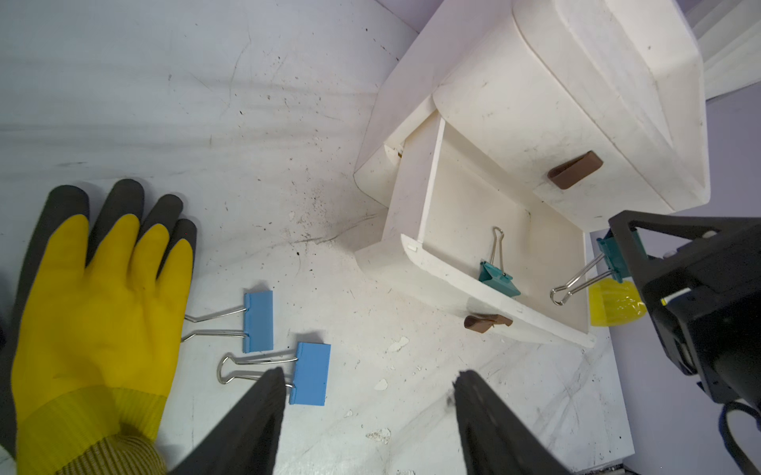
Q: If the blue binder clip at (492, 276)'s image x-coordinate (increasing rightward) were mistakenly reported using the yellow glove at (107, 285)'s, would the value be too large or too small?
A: too small
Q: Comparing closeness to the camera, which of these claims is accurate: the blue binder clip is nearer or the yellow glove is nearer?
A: the yellow glove is nearer
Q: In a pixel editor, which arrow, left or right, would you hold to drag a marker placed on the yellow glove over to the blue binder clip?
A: right
